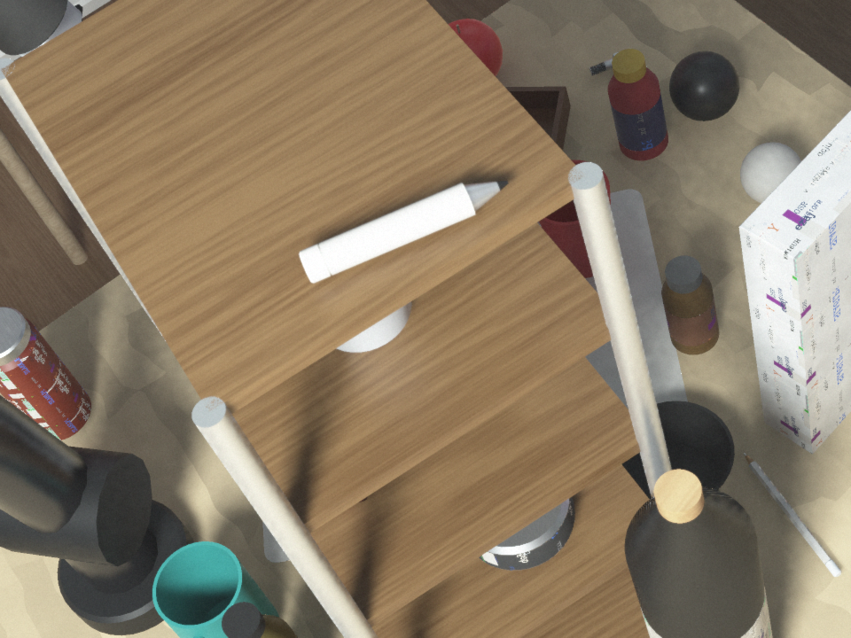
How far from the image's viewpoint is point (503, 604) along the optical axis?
120.0cm

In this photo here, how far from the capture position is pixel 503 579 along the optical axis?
1.211 m

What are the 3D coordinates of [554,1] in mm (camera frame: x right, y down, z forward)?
(134, -331, 1726)

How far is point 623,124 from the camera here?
1547 millimetres

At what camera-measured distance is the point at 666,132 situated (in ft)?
5.171

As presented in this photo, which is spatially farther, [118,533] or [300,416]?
[118,533]

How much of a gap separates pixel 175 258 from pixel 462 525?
29.8 cm

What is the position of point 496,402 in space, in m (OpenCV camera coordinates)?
(0.042, 0.049, 0.967)

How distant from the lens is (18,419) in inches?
47.72

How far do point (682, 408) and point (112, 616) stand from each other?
1.686ft

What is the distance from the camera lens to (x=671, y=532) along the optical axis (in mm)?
1058

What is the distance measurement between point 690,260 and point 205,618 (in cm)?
51.4

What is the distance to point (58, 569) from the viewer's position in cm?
144.8

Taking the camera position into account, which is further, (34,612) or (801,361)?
(34,612)

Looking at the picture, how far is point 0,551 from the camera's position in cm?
151.1

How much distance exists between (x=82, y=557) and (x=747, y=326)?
0.602 meters

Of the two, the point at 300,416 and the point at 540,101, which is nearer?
the point at 300,416
